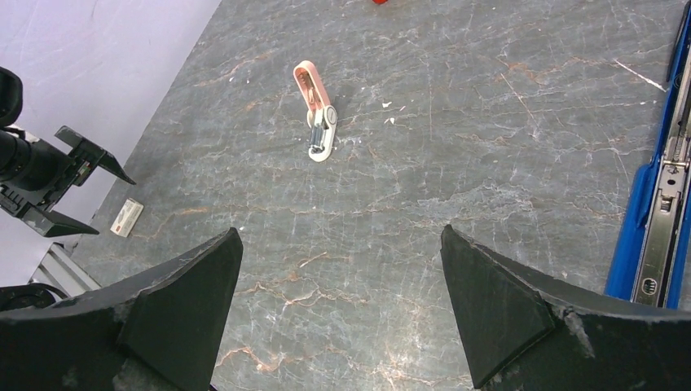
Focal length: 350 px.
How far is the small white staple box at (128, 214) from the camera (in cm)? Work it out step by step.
Physical size ≈ 5.6 cm
Edge pixels: (117, 234), (136, 201)
Size in the image = √((136 − 117)² + (234 − 201)²) = 38 px
Depth = focal length × physical size / size in the image = 350 × 5.6 / 38 = 51.6 cm
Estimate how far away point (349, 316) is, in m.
0.320
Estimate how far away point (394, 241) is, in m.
0.329
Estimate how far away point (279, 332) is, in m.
0.348
